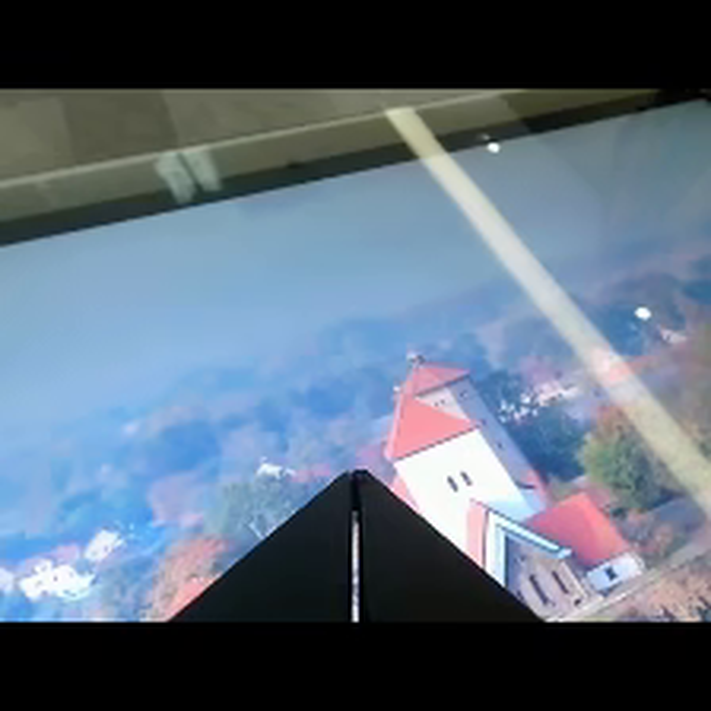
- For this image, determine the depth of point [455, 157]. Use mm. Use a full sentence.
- The depth of point [455, 157] is 975 millimetres.
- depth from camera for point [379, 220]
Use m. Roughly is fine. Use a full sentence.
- The distance between the lens and point [379, 220] is 0.89 metres.
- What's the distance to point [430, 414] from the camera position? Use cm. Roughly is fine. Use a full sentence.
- In this image, the depth of point [430, 414] is roughly 72 centimetres.
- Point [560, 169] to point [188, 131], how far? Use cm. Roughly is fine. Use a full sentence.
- Going straight from point [560, 169] to point [188, 131] covers 48 centimetres.
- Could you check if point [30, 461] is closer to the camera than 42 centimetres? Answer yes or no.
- no
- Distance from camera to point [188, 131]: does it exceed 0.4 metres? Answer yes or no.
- yes
